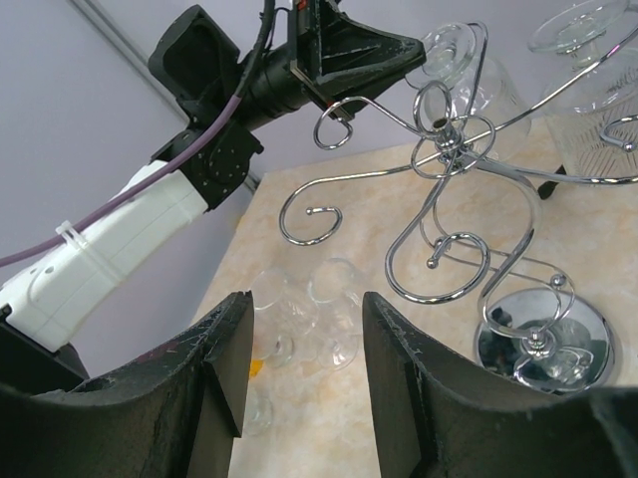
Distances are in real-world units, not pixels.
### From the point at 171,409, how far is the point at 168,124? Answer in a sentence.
The real-world distance between the point at 171,409 and the point at 168,124 is approximately 95.2 centimetres.

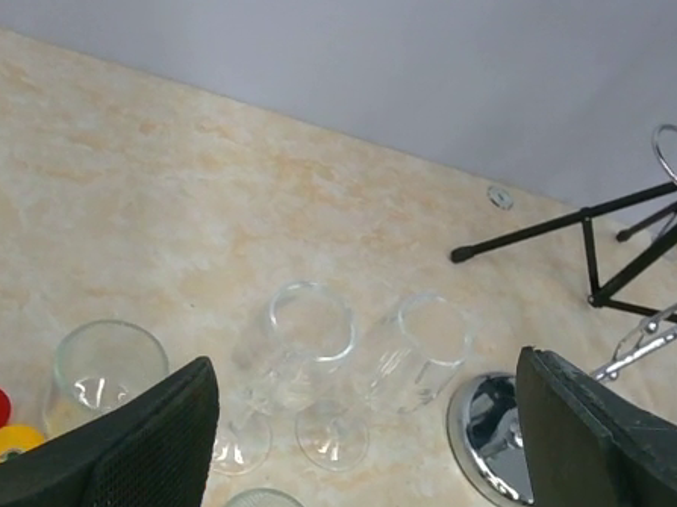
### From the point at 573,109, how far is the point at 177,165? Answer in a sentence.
The real-world distance between the point at 573,109 and the point at 177,165 is approximately 50.4 centimetres.

